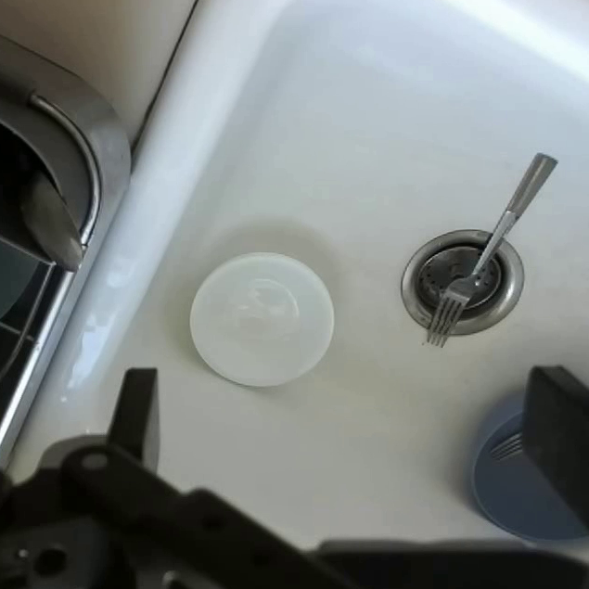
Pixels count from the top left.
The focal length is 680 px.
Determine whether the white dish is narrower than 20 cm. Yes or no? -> yes
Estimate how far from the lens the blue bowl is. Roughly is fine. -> 69 cm
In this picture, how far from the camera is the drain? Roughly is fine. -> 66 cm
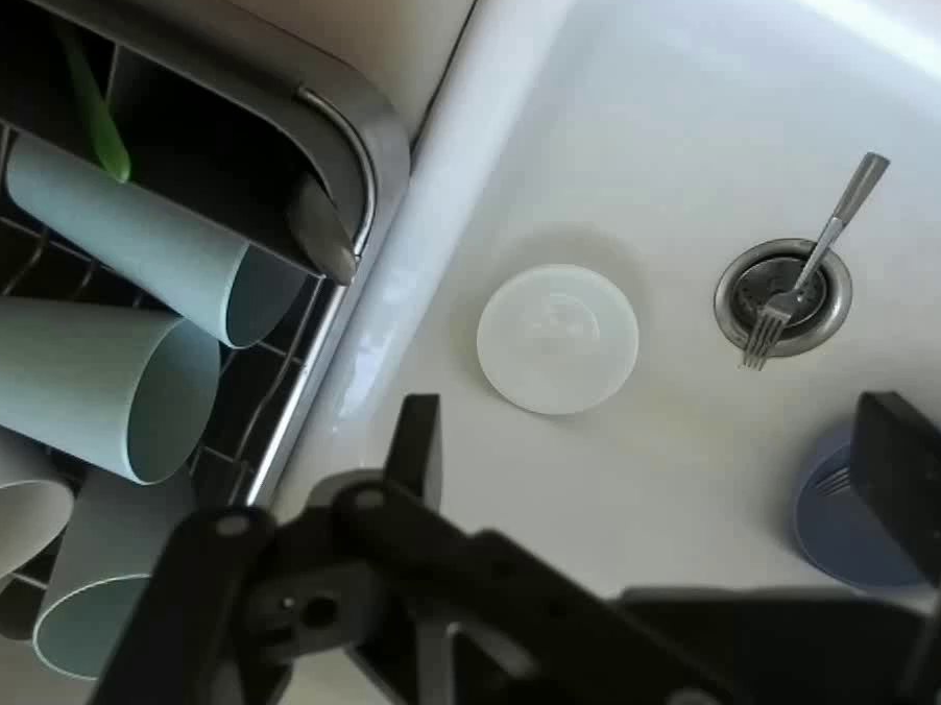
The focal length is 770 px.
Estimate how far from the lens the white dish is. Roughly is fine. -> 65 cm
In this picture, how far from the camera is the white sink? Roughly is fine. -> 63 cm
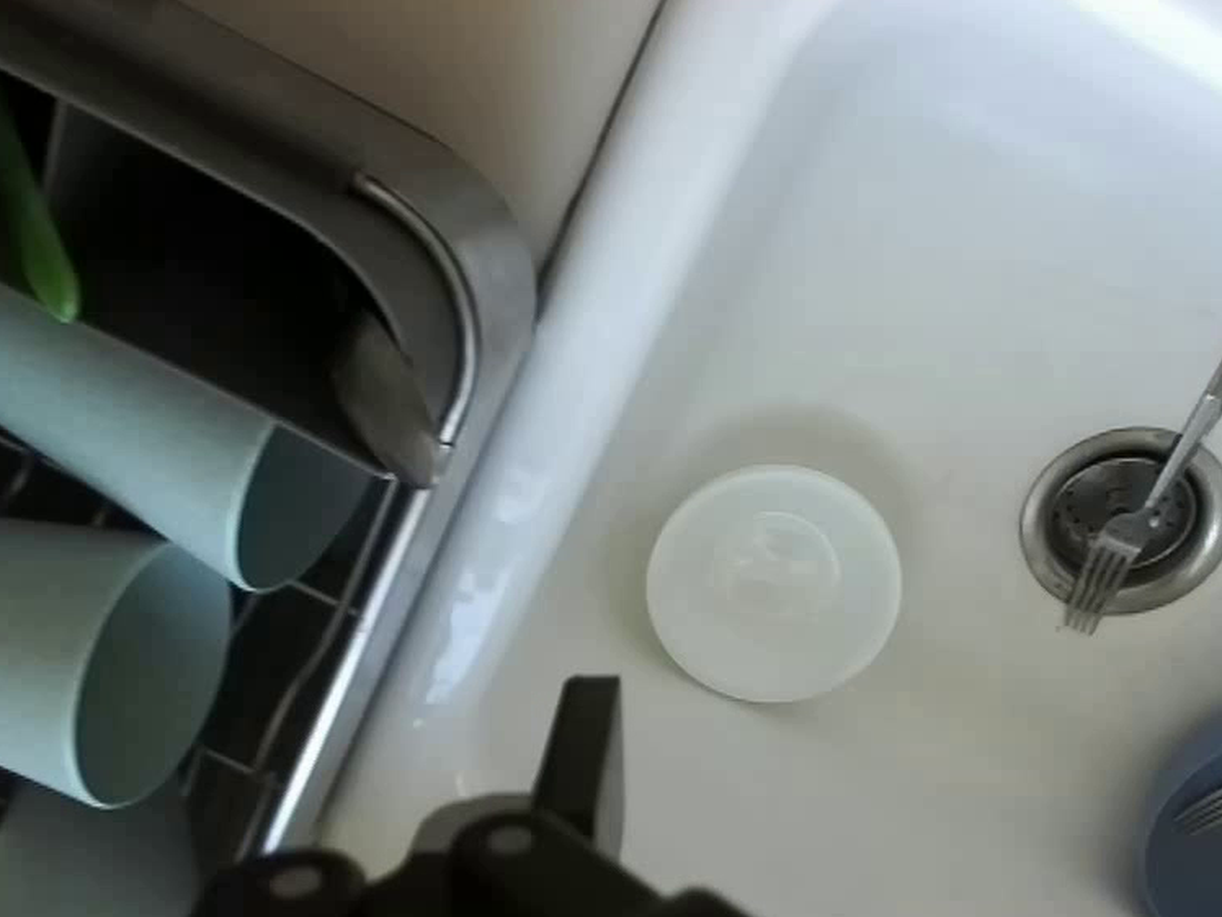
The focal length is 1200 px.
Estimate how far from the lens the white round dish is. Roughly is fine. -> 65 cm
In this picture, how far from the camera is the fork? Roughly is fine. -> 64 cm
